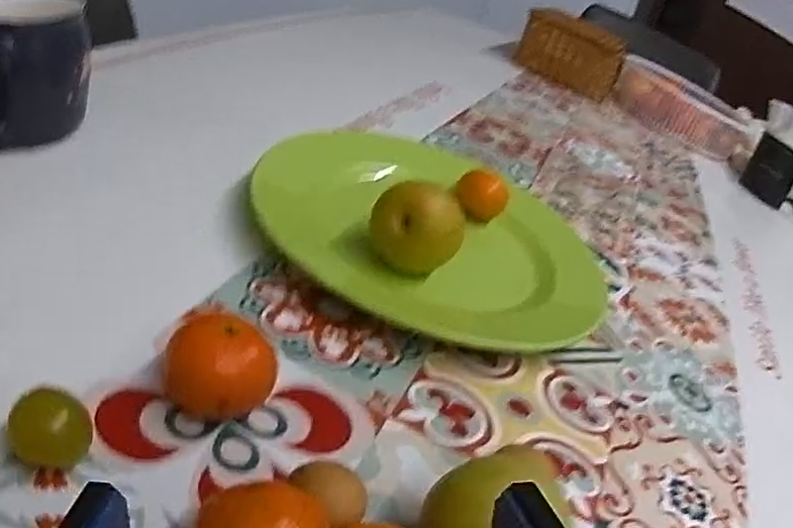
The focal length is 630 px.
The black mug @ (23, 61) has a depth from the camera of 12 inches.
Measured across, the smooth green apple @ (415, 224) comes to 2 inches.
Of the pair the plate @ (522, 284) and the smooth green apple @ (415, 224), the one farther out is the plate.
